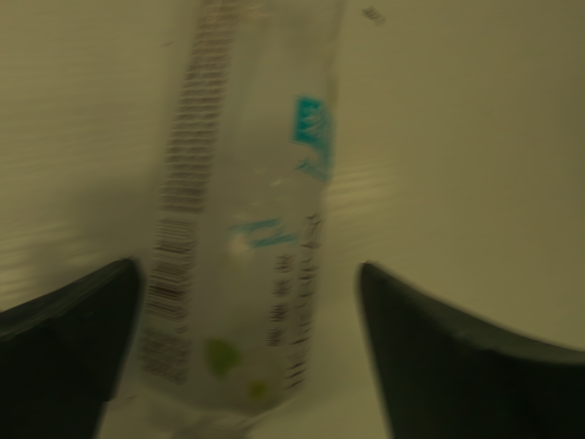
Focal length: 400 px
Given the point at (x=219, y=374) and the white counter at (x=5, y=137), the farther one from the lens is the white counter at (x=5, y=137).
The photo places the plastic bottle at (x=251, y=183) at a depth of 12.1cm.
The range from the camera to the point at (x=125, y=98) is 16.5cm.
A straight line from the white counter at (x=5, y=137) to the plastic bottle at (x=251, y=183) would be 10.5cm long.
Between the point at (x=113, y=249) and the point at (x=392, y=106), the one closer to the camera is the point at (x=113, y=249).
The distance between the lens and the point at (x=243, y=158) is 12.2cm.
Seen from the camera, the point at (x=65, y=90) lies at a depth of 15.5cm.
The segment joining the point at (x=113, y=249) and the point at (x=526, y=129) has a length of 25.4cm.
